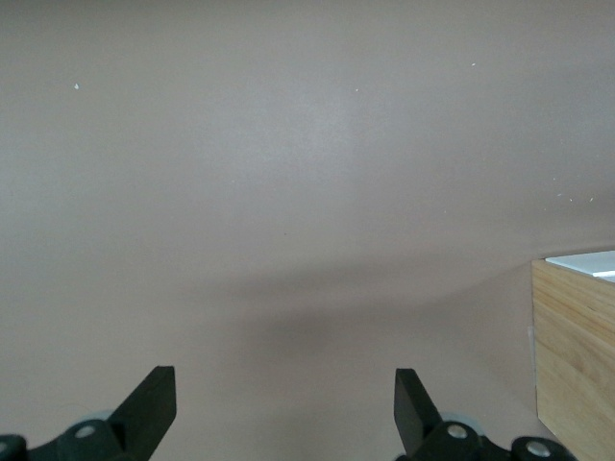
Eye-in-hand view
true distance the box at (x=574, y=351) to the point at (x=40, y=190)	77 cm
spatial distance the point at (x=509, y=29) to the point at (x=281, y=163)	36 cm
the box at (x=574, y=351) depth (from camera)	48 cm
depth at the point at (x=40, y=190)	55 cm
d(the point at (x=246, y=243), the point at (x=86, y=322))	28 cm
